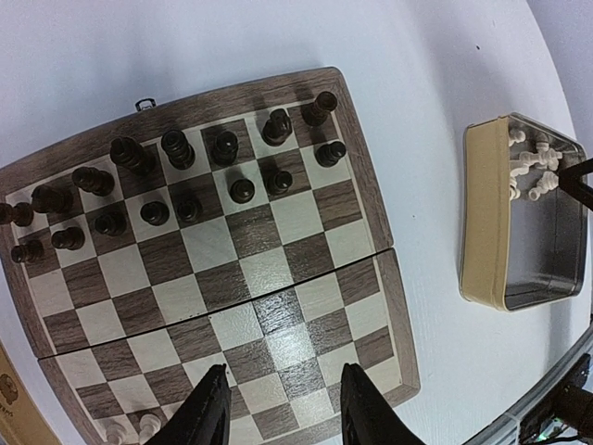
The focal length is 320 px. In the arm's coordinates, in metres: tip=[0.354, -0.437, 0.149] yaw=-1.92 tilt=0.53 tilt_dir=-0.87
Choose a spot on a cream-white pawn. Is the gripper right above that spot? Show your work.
Cream-white pawn: pixel (548, 183)
Where the gripper would land: (240, 298)
Offset right in the picture ≈ 0.355 m
Offset up in the picture ≈ 0.095 m
Picture right, in the arm's axes = (cos(yaw), sin(yaw)) = (cos(-1.92), sin(-1.92)) = (-0.342, -0.940)
Picture up, in the arm's axes = (-sin(yaw), cos(yaw)) = (0.940, -0.342)
Move = offset right × picture right + offset up × picture up = 0.355 × (-0.342, -0.940) + 0.095 × (0.940, -0.342) = (-0.032, -0.366) m
New position = tip + move = (0.354, -0.437) + (-0.032, -0.366) = (0.322, -0.803) m
Distance to move = √((-0.032)² + (-0.366)²) = 0.367 m
Lined up (within 0.02 m)? 0.367 ≥ 0.02, so no
